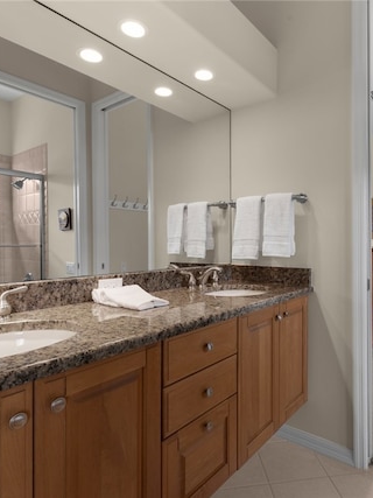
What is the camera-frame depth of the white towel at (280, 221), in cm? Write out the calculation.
Opposite edges: (278, 193), (278, 257)
Actual span parallel to the image plane ≈ 36.8 cm
Span in the image = 257 − 193 = 64 px
Focal length ≈ 330 px
Depth = focal length × actual span ÷ span in the image = 330 × 36.8 ÷ 64 = 189.7 cm
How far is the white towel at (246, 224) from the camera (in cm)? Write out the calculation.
Opposite edges: (247, 196), (245, 260)
Actual span parallel to the image plane ≈ 39.1 cm
Span in the image = √((247 − 245)² + (260 − 196)²) = 64 px
Depth = focal length × actual span ÷ span in the image = 330 × 39.1 ÷ 64 = 201.6 cm
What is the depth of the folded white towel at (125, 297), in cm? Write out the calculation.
Opposite edges: (93, 300), (167, 300)
Actual span parallel to the image plane ≈ 30.1 cm
Span in the image = 167 − 93 = 74 px
Depth = focal length × actual span ÷ span in the image = 330 × 30.1 ÷ 74 = 134.2 cm
